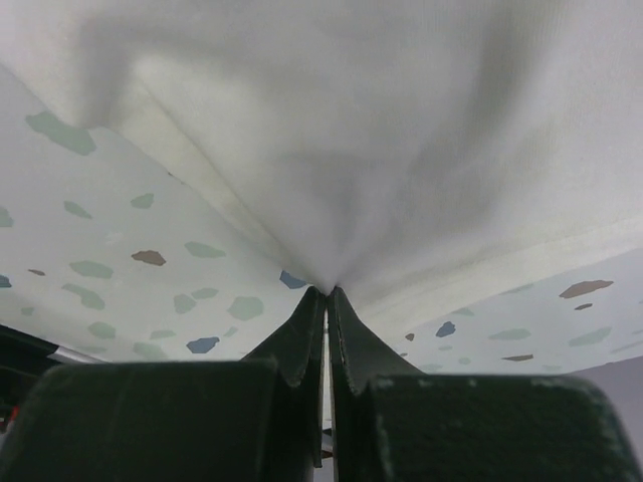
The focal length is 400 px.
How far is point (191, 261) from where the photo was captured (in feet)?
0.469

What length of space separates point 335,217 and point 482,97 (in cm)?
5.5

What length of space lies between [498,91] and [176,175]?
89 millimetres

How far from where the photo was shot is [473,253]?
15.0 cm

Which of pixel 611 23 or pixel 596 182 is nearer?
pixel 611 23

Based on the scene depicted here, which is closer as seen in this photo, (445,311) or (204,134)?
(204,134)

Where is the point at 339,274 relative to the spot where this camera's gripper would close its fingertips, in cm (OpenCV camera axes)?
(0.5, -0.8, 0.1)

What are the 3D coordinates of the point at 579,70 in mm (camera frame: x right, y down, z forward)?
(61, -43, 96)

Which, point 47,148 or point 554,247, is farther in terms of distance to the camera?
point 554,247

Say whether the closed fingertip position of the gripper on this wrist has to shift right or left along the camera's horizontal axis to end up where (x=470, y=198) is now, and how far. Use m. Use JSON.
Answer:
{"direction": "right", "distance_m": 0.047}

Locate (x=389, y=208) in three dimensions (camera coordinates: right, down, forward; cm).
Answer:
(1.9, -1.3, 12.8)

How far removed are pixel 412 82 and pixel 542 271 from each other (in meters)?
0.103

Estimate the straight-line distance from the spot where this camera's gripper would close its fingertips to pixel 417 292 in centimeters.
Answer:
4.3

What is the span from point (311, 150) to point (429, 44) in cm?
4.0

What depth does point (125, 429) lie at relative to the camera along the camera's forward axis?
0.031 m

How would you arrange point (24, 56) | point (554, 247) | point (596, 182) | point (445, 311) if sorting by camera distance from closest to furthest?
point (24, 56) < point (596, 182) < point (554, 247) < point (445, 311)

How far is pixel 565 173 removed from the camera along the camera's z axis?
0.399 feet

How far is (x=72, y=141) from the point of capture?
4.00 inches

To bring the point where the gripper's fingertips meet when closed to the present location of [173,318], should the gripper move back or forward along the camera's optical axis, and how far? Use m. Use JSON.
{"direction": "forward", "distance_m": 0.024}

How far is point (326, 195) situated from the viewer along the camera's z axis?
0.402 feet

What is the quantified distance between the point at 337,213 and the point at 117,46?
7.3 centimetres

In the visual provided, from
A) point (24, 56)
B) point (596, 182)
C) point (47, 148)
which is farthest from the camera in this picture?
point (596, 182)

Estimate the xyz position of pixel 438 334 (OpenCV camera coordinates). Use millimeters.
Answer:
(55, 44, 199)

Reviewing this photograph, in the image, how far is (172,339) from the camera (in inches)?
7.40

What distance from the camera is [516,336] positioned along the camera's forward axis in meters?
0.205

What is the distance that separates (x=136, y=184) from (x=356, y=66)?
2.76 inches

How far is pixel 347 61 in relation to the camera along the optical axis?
9.2cm
